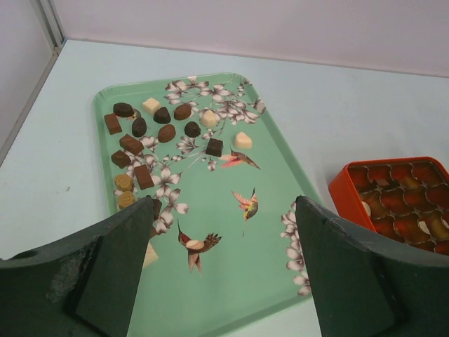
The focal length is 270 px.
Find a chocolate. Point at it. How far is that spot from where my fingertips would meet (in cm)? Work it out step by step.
Where the fingertips would meet: at (223, 203), depth ≈ 14.9 cm
Chocolate: at (128, 143), depth ≈ 44.0 cm
Ahead = object depth − fingertip depth = 44.0 − 14.9 = 29.1 cm
Right of the fingertips ≈ -15.6 cm
Down from the fingertips ≈ -6.1 cm
Total distance = √(ahead² + right² + down²) = √(29.1² + (-15.6)² + (-6.1)²) = 33.6 cm
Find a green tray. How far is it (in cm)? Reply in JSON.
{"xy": [253, 277], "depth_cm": 36.0}
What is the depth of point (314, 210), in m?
0.119
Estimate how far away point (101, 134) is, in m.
0.448
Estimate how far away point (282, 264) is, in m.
0.376
